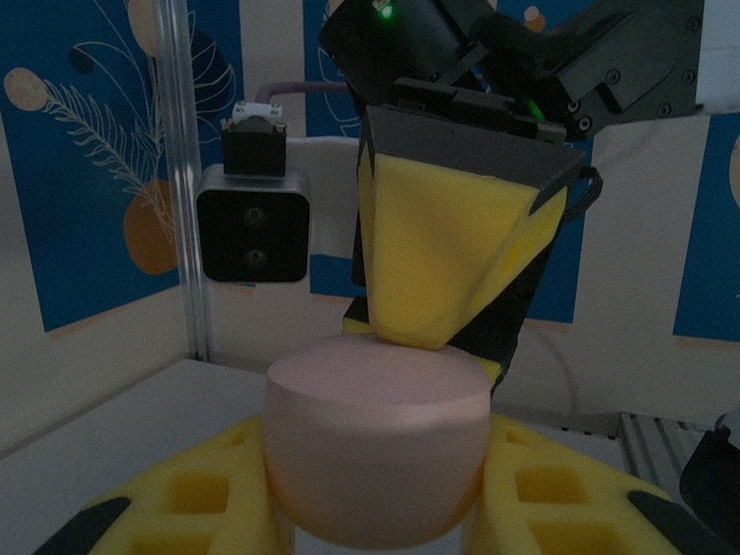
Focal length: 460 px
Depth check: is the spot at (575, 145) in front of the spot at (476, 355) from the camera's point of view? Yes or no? no
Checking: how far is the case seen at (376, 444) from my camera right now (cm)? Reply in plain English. Its depth is about 6.3 cm.
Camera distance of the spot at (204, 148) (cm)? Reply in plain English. 79.3 cm from the camera.
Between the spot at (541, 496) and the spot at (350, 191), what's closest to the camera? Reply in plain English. I'd say the spot at (541, 496).
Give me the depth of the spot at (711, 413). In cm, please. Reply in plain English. I'd say 60.9 cm.
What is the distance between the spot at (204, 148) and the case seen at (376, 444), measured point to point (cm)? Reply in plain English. That's roughly 82.5 cm.
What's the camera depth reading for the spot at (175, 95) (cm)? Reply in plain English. I'd say 75.9 cm.
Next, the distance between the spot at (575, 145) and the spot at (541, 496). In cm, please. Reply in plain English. About 59.6 cm, straight-line.
